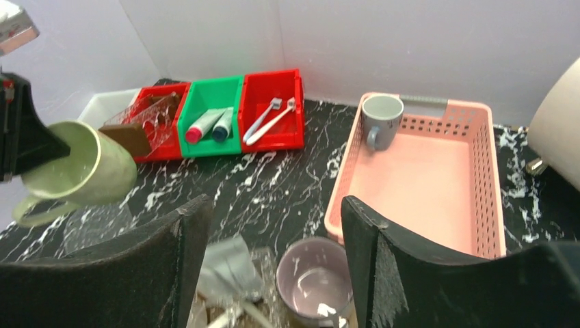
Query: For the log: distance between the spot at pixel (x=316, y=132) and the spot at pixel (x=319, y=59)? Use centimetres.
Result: 15.4 centimetres
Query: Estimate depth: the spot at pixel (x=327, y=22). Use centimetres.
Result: 55.6 centimetres
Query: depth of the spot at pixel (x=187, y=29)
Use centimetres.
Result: 69.2 centimetres
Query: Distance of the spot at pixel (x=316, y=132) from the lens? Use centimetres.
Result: 61.5 centimetres
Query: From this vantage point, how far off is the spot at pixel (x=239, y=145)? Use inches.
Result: 22.4 inches
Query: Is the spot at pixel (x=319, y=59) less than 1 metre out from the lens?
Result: yes
